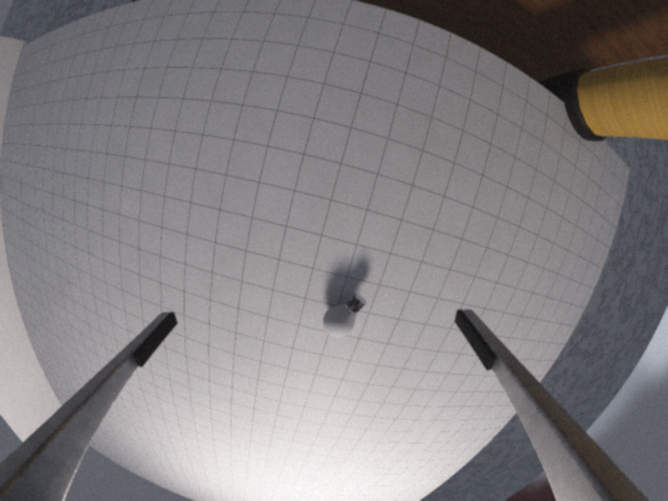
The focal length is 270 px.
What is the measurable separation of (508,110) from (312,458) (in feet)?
1.82

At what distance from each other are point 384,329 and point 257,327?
0.439 ft

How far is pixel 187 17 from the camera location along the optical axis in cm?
16.4

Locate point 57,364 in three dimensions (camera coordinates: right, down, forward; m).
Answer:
(-0.626, 0.259, 0.322)

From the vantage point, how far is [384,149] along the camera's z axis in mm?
211

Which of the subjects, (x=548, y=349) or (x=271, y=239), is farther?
(x=548, y=349)

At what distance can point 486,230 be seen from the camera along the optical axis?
23.2cm

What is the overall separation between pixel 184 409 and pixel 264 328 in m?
0.24

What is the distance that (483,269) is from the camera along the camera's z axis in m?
0.24

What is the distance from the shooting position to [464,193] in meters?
0.22

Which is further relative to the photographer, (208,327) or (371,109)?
(208,327)

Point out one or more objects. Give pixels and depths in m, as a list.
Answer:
- bulb (342, 316): 0.231 m

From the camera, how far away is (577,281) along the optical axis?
251 millimetres

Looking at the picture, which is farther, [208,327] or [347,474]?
[347,474]

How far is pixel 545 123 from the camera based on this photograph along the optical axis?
19.5 centimetres

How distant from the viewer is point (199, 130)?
0.20 metres

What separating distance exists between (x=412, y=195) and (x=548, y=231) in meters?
0.18

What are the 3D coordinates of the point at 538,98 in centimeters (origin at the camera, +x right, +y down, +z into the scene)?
(21.5, -16.0, 18.7)
